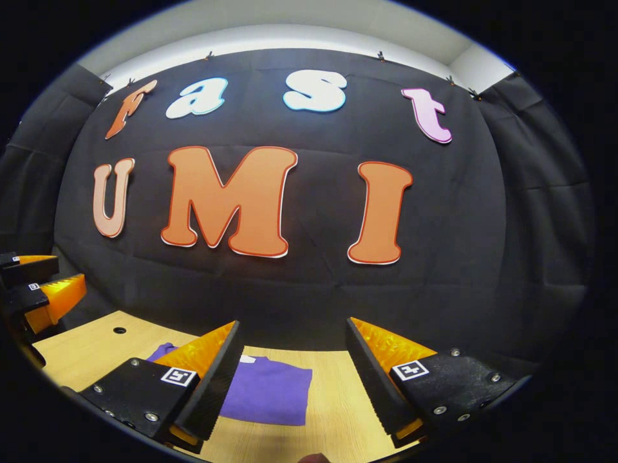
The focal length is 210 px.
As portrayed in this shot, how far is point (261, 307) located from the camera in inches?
16.01

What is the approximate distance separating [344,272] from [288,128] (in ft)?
1.115

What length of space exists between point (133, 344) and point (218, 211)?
1.733 feet

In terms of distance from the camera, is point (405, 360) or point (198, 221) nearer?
point (405, 360)

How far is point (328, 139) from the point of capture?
35.6cm

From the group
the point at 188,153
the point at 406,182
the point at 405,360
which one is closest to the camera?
the point at 405,360

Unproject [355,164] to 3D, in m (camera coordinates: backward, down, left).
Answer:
(-0.368, -0.144, -0.090)

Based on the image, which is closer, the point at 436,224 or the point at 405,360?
the point at 405,360

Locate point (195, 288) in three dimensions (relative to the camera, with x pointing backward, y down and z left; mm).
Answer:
(-385, 142, 245)

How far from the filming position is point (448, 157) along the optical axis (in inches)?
15.35

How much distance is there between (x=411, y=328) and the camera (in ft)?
1.508

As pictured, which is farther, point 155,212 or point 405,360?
point 155,212

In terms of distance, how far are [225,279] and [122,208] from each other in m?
0.357

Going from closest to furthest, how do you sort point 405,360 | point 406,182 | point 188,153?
point 405,360, point 188,153, point 406,182

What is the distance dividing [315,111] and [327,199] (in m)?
0.208

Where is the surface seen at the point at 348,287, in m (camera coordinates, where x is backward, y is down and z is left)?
(-0.412, 0.131, -0.085)

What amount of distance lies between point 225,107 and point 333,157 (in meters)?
0.262

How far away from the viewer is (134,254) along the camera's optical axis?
1.171 feet

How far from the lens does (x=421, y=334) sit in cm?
46.6

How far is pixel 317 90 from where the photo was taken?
1.155 feet

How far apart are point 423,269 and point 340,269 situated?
0.683 ft

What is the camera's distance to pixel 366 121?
1.191ft

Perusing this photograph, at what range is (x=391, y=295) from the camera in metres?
0.428
